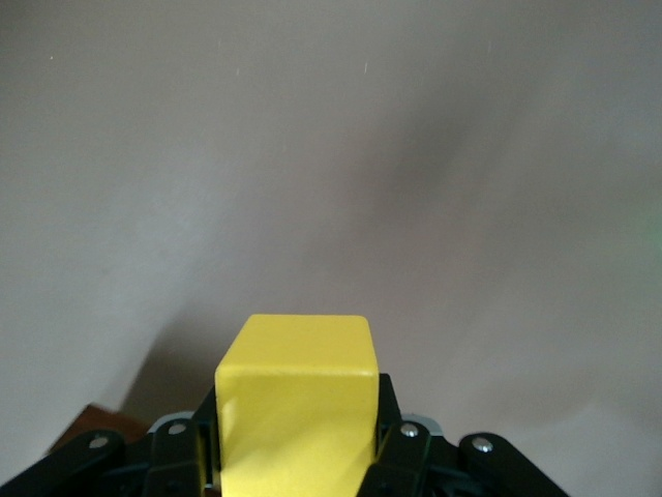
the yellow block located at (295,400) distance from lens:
116 mm.
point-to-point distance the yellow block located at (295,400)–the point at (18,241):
476 mm.
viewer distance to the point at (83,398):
486 mm.
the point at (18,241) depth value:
443 mm.
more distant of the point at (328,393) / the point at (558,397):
The point at (558,397).
